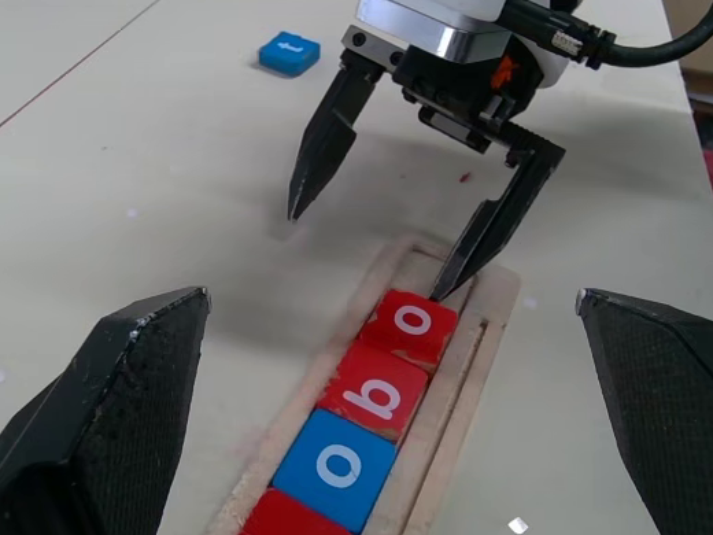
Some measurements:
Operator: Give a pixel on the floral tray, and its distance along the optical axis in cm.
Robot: I can't find the floral tray in this picture.
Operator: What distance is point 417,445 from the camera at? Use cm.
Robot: Maybe 18.3 cm.
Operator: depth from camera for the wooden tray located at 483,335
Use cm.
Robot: 21.7 cm.
